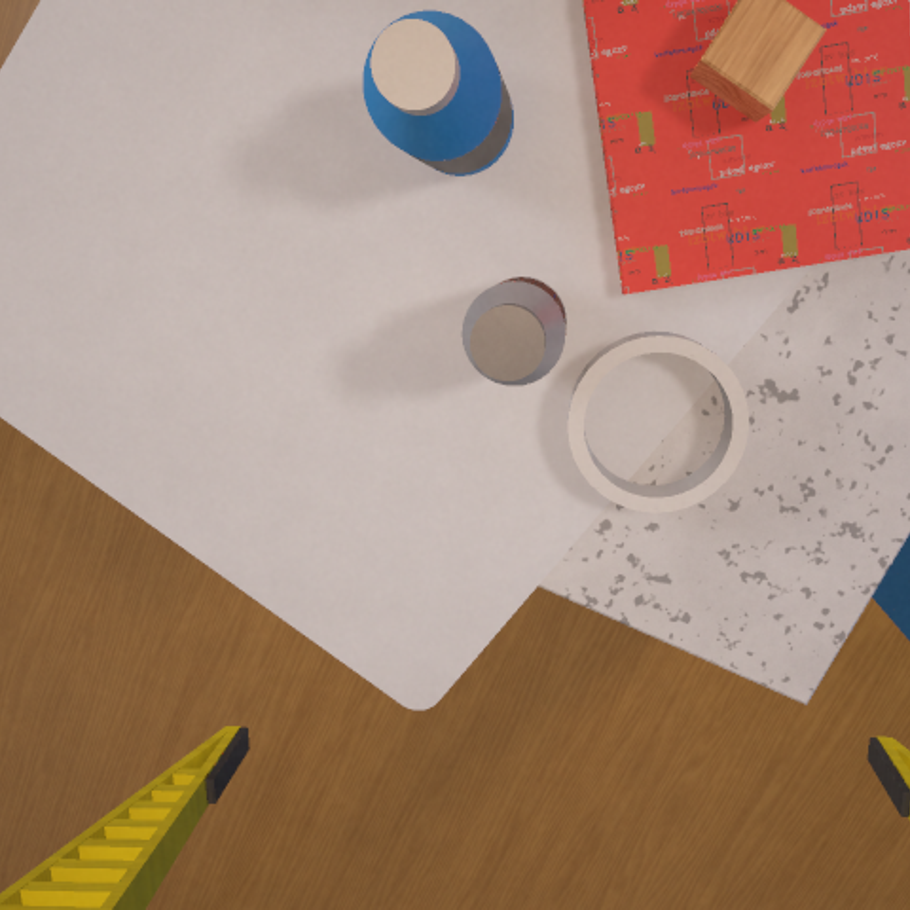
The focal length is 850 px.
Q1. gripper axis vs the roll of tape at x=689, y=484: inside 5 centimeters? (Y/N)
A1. N

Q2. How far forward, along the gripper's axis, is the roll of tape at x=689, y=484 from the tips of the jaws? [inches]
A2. approx. 12.1 inches

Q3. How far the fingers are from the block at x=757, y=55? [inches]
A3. approx. 12.8 inches

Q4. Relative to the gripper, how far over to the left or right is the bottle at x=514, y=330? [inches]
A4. left 0.7 inches

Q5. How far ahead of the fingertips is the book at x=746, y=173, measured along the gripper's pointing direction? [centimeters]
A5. approx. 31.0 centimeters

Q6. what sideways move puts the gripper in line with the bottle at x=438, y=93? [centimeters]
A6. left 4.4 centimeters

